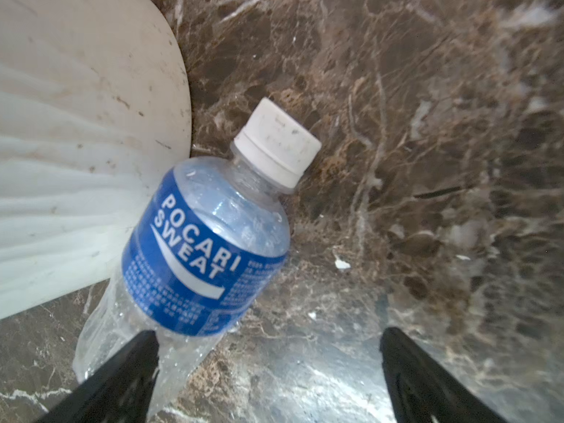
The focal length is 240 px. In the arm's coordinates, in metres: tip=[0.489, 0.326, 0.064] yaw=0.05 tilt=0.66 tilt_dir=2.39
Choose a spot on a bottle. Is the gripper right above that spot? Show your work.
Bottle: pixel (206, 249)
Spot straight below the gripper: (304, 301)
Error right in the image ~ -0.013 m
Error up in the image ~ 0.036 m
Image right, in the arm's axes = (cos(yaw), sin(yaw)) = (cos(0.05), sin(0.05)) = (0.999, 0.050)
Image up, in the arm's axes = (-sin(yaw), cos(yaw)) = (-0.050, 0.999)
Move = error right * image right + error up * image up = -0.013 * (0.999, 0.050) + 0.036 * (-0.050, 0.999) = (-0.015, 0.035) m
New position = tip + move = (0.489, 0.326) + (-0.015, 0.035) = (0.474, 0.361) m
Length of the move = sqrt((-0.015)**2 + 0.035**2) = 0.038 m
Lined up (within 0.02 m)? 0.038 >= 0.02, so no
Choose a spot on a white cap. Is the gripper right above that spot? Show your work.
White cap: pixel (278, 146)
Spot straight below the gripper: (304, 301)
Error right in the image ~ 0.007 m, ignoring height (the point only appears left of the landing spot because of the viewpoint)
Error up in the image ~ 0.070 m
Image right, in the arm's axes = (cos(yaw), sin(yaw)) = (cos(0.05), sin(0.05)) = (0.999, 0.050)
Image up, in the arm's axes = (-sin(yaw), cos(yaw)) = (-0.050, 0.999)
Move = error right * image right + error up * image up = 0.007 * (0.999, 0.050) + 0.070 * (-0.050, 0.999) = (0.003, 0.070) m
New position = tip + move = (0.489, 0.326) + (0.003, 0.070) = (0.492, 0.396) m
Length of the move = sqrt(0.003**2 + 0.070**2) = 0.070 m
Lined up (within 0.02 m)? 0.070 >= 0.02, so no
